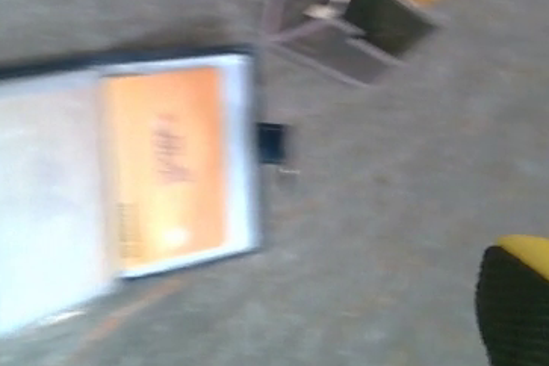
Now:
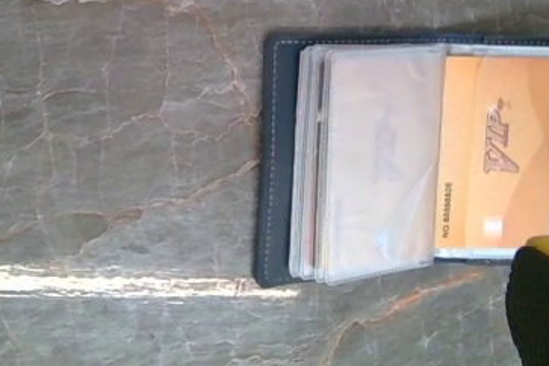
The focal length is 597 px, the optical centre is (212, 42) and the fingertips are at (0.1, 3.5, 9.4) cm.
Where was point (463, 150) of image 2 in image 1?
[134, 169]
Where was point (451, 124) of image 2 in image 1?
[118, 146]
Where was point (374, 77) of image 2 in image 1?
[23, 113]
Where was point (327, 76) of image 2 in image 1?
out of view
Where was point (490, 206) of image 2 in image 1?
[170, 217]
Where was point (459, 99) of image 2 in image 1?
[122, 119]
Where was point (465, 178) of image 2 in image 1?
[141, 196]
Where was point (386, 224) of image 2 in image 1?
[59, 259]
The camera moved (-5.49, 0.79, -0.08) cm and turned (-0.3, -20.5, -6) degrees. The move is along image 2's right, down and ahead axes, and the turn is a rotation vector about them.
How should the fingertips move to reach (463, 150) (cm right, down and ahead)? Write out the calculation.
Match in image 1: (134, 169)
Lens distortion: small
With the camera's turn undone = (134, 169) rotated by (0.3, 20.5, 6) degrees = (337, 170)
Shift in x = 337 - 463 = -126 px
Pixels from centre = 337 - 212 = 125 px
Depth = (focal length * move right - pixels from centre * move ahead) / shift = (597 * (-5.49) - 125 * (-0.08)) / (-126) = (-3277.53 - (-10)) / (-126) = -3267.53 / (-126) = 25.9 cm
Right of the camera = (x - centre x) * depth / focal length = (463 - 212) * 25.9 / 597 = 10.9 cm
Down from the camera = (y - centre y) * depth / focal length = (150 - 42) * 25.9 / 597 = 4.7 cm
Offset = (right, down, depth) - fingertips = (10.9, 4.7, 25.9) - (0.1, 3.5, 9.4) = (10.8, 1.2, 16.5) cm
Would the fingertips close on that exact spot? no
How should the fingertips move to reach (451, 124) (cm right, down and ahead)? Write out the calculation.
Match in image 1: (118, 146)
Lens distortion: small
With the camera's turn undone = (118, 146) rotated by (0.3, 20.5, 6) degrees = (323, 144)
Shift in x = 323 - 451 = -128 px
Pixels from centre = 323 - 212 = 111 px
Depth = (focal length * move right - pixels from centre * move ahead) / shift = (597 * (-5.49) - 111 * (-0.08)) / (-128) = (-3277.53 - (-8.88)) / (-128) = -3268.65 / (-128) = 25.5 cm
Right of the camera = (x - centre x) * depth / focal length = (451 - 212) * 25.5 / 597 = 10.2 cm
Down from the camera = (y - centre y) * depth / focal length = (124 - 42) * 25.5 / 597 = 3.5 cm
Offset = (right, down, depth) - fingertips = (10.2, 3.5, 25.5) - (0.1, 3.5, 9.4) = (10.1, 0.0, 16.1) cm
Would the fingertips close on that exact spot? no
